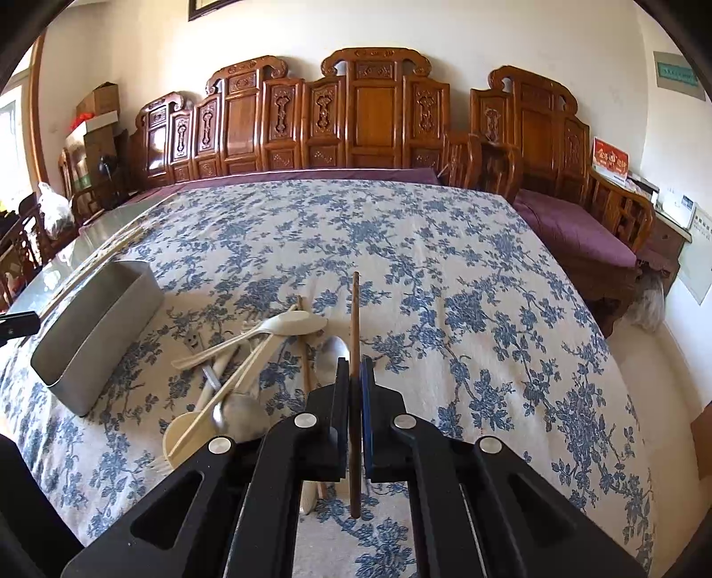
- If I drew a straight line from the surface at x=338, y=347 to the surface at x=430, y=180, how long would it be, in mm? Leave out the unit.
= 992
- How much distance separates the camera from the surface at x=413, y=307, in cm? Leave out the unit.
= 28.7
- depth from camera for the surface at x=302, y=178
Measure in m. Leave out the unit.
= 1.068
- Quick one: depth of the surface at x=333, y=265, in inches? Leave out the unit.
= 13.8
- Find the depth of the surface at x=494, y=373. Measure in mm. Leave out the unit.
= 218
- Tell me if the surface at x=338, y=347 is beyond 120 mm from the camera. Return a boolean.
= true
